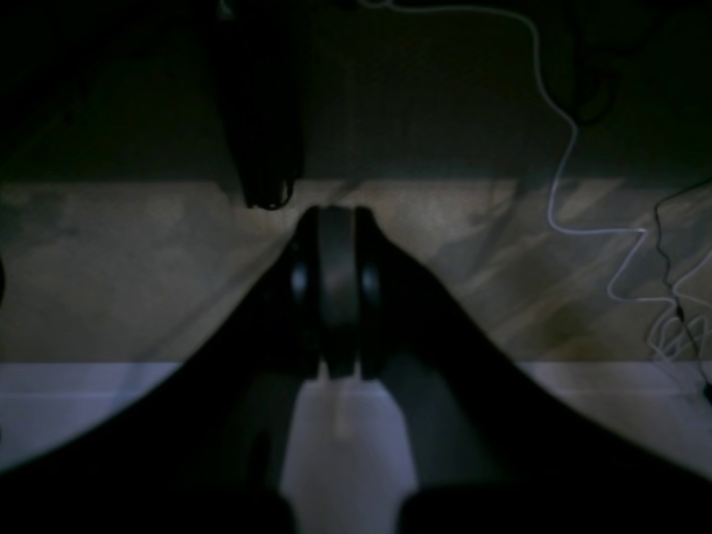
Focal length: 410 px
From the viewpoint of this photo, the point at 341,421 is 110.0 cm away.
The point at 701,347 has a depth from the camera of 121.9 cm.
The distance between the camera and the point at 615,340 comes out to 117.5 cm.
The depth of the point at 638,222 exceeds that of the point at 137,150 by 15.8 cm.
